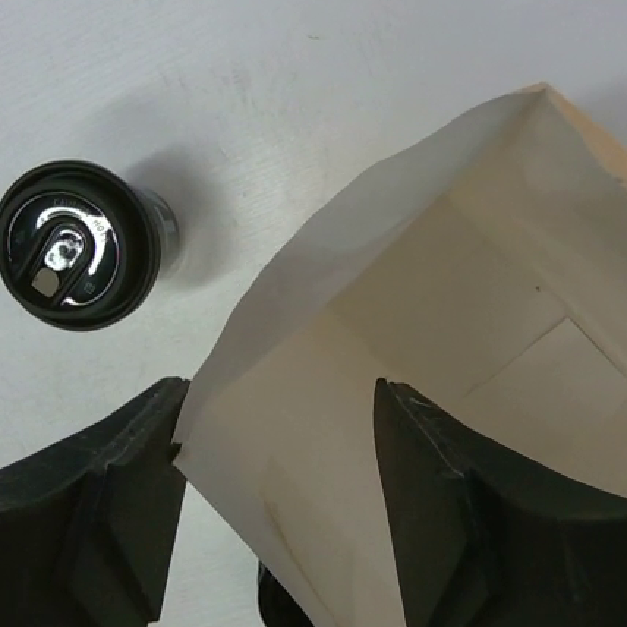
1. Using clock directions with 12 straight ahead, is the black lid nearer 9 o'clock or 3 o'clock for someone behind the camera facing the same way?
9 o'clock
2. Of right or left, which half of the picture lacks the part of the paper bag at [510, 270]?
left
3. Is the black lid lost if only the left half of the frame is kept?
no
